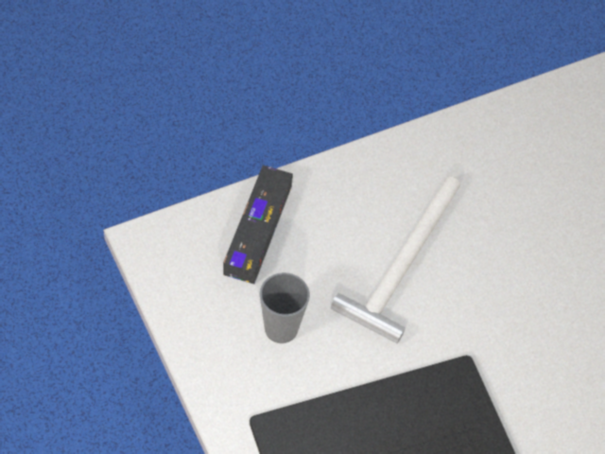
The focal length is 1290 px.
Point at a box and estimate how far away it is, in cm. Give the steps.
Location: (257, 224)
Edges: (241, 218), (274, 230)
Apparent size = √((274 - 241)² + (230 - 218)²) = 35 px
Physical size ≈ 5.4 cm
Depth = focal length · physical size / apparent size = 1290 · 5.4 / 35 = 199.0 cm
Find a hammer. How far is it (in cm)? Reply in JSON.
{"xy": [397, 271], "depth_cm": 191.0}
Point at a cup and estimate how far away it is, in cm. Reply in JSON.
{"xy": [284, 301], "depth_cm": 185.8}
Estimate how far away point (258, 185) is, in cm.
196.3
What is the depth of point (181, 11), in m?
3.41
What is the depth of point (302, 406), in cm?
179.7
